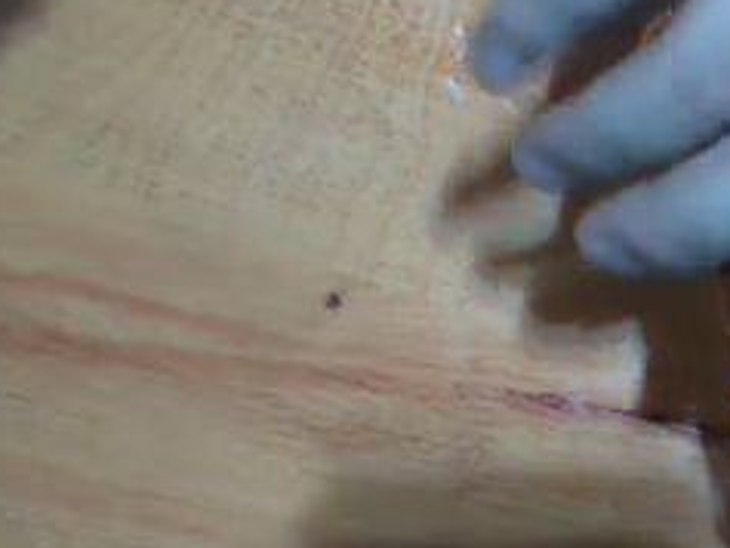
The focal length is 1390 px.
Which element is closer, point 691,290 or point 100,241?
point 691,290

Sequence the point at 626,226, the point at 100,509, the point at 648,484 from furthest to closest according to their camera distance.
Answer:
the point at 100,509, the point at 648,484, the point at 626,226

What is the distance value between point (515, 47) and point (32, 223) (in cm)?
17.3

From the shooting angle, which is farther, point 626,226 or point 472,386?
point 472,386

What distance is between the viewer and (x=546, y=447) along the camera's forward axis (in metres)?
0.37

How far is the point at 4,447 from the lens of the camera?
39.4cm

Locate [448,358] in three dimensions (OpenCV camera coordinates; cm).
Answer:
(2.2, 2.3, 37.4)

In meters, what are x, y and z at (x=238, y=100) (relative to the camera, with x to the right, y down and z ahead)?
(-0.033, -0.047, 0.389)

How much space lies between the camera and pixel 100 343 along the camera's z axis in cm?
39.1

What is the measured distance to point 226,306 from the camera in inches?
15.18

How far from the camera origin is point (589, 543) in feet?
1.19

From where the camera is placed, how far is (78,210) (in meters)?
0.40

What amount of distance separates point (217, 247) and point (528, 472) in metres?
0.10

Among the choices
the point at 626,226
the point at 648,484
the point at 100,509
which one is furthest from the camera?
the point at 100,509

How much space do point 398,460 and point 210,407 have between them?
0.05 meters

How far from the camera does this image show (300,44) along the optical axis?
1.270 ft

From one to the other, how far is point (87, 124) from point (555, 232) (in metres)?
0.13

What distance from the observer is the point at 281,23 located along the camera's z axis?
0.39 meters

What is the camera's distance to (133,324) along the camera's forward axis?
390 mm

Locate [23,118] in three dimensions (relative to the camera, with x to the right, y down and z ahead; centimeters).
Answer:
(-9.2, -4.2, 39.9)

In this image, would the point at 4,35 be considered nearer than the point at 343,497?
No

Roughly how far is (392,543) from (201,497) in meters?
0.05

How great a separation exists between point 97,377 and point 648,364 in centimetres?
15.0
